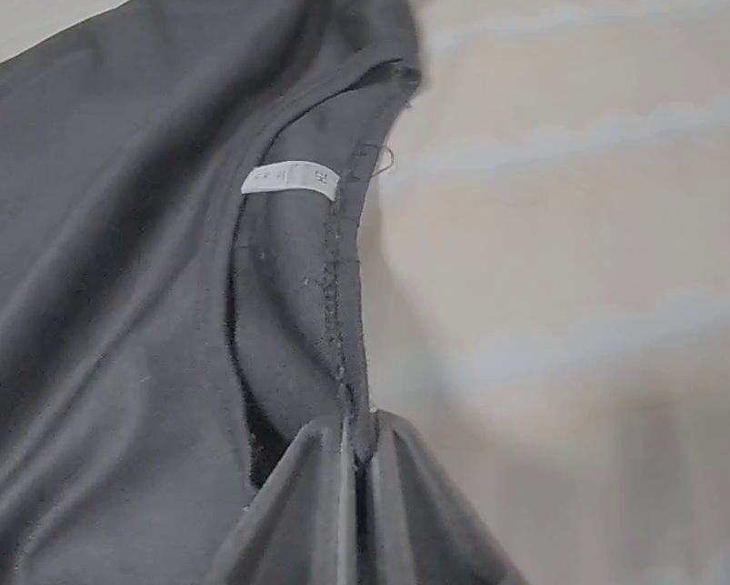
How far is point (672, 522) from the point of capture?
0.111m

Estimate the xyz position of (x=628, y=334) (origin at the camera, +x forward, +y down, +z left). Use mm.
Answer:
(134, 15, -79)

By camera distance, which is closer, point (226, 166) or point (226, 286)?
point (226, 286)

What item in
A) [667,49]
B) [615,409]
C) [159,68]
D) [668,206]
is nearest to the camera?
[615,409]

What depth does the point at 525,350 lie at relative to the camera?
0.139 metres

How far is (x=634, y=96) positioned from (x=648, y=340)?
0.341 ft

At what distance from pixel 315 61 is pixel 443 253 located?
0.327ft

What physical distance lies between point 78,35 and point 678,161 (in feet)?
1.095

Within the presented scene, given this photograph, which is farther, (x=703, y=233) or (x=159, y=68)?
(x=159, y=68)

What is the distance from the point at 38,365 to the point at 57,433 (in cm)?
2.5

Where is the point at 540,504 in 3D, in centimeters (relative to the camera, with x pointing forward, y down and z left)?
(12.2, 5.8, -4.6)

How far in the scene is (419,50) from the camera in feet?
0.655

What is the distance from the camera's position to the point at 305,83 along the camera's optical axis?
0.179m

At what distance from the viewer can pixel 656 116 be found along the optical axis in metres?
0.162

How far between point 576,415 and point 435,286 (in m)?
0.058

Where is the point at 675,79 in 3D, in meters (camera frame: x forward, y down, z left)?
(0.167, -0.084, -0.136)

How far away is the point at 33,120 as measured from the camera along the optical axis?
8.92 inches

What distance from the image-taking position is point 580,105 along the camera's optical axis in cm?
17.1

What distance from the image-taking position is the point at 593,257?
0.146m

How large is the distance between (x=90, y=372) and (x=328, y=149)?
114 mm

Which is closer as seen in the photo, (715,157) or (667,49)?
(715,157)

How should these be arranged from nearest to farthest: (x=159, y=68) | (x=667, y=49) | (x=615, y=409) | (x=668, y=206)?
(x=615, y=409)
(x=668, y=206)
(x=667, y=49)
(x=159, y=68)

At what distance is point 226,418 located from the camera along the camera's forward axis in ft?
0.428
